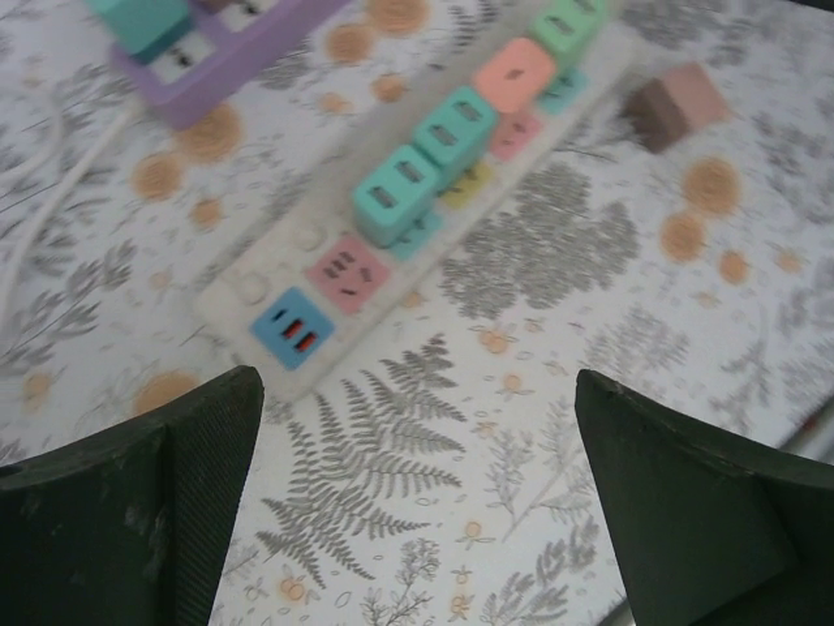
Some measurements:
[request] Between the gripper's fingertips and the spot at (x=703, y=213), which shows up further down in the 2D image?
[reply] the gripper's fingertips
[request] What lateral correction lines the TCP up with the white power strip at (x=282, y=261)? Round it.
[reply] left: 3 in
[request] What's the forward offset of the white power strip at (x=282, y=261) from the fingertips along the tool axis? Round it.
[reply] 5 in
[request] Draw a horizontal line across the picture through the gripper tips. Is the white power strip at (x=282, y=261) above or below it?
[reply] above
